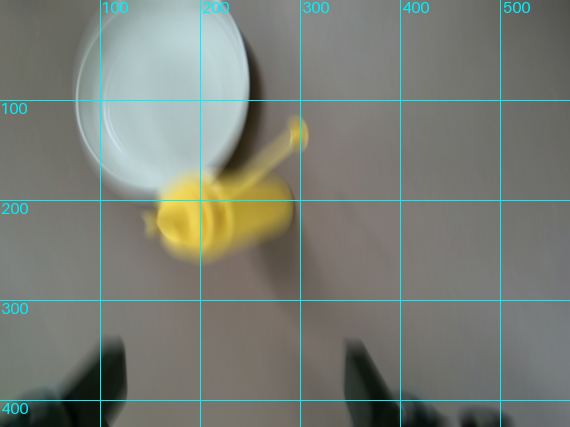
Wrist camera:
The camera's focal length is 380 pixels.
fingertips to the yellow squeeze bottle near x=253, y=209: right: 0.5 cm, then up: 5.5 cm, then forward: 9.7 cm
